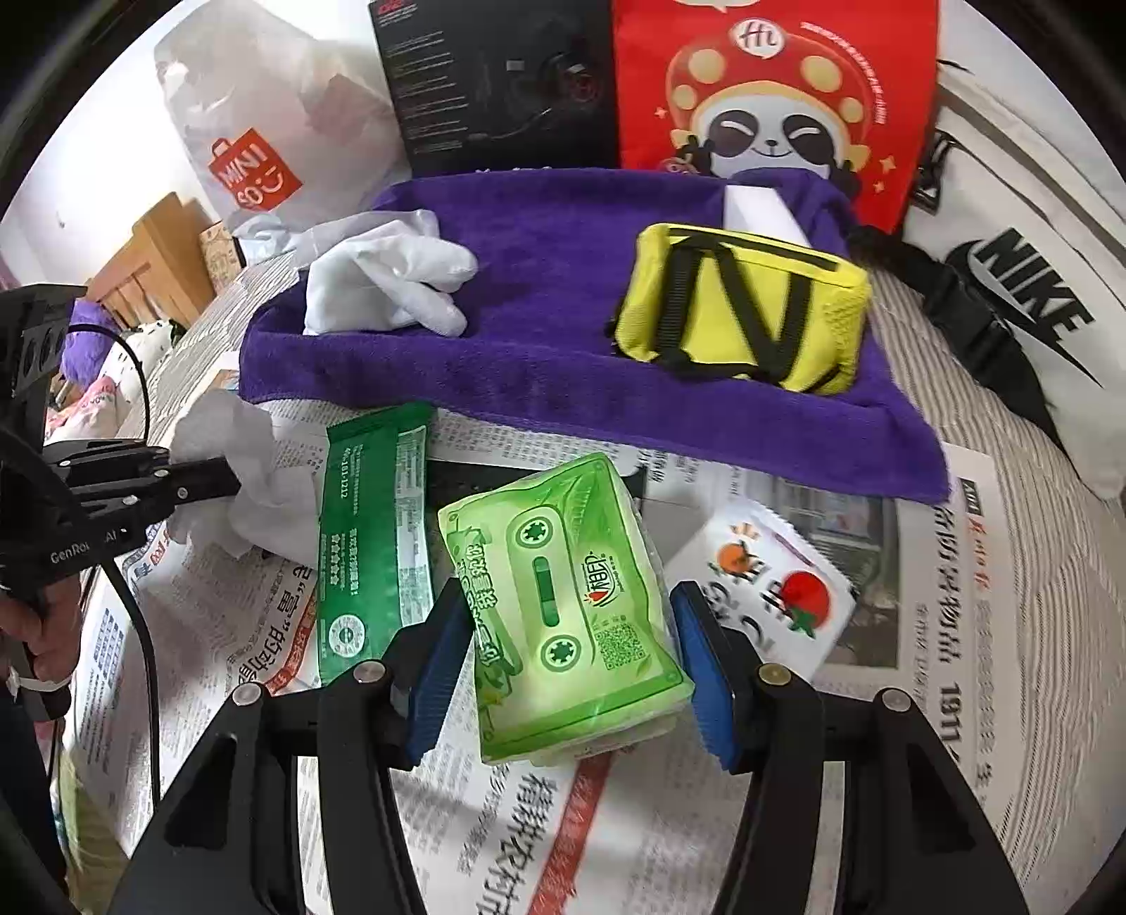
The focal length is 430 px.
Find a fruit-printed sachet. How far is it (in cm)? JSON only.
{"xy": [768, 592], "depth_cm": 13.2}
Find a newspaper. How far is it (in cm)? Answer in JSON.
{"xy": [564, 831], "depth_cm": 10.1}
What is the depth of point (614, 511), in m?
0.113
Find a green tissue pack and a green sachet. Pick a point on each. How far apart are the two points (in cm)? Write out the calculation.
Green tissue pack: pixel (564, 606), depth ≈ 10.0 cm
Green sachet: pixel (374, 535), depth ≈ 16.1 cm
Gap in the image plane ≈ 7.8 cm
Depth gap = 16.1 − 10.0 = 6.1 cm
Straight-line distance = √(gap in the image plane² + depth gap²) = √(7.8² + 6.1²) = 9.9 cm
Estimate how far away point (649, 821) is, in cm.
10.0
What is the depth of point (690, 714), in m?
0.119
